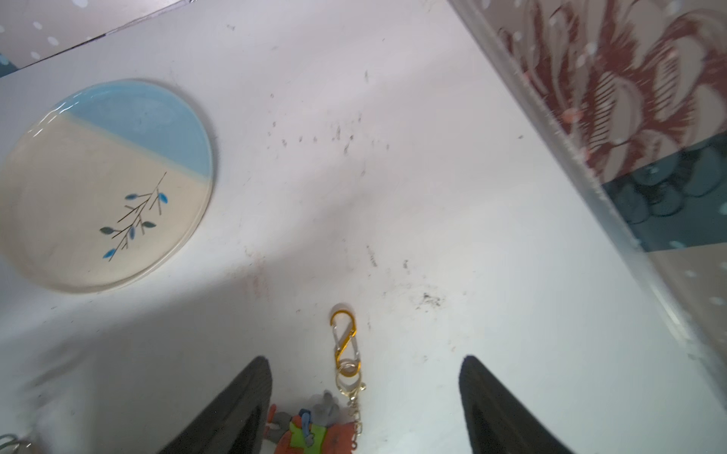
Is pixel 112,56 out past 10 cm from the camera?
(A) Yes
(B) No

(A)

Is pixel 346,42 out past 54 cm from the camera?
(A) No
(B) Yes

(A)

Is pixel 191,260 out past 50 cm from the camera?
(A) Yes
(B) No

(B)

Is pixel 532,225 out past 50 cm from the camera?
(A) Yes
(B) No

(B)

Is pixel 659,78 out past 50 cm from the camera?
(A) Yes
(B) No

(B)

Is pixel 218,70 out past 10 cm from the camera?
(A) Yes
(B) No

(A)

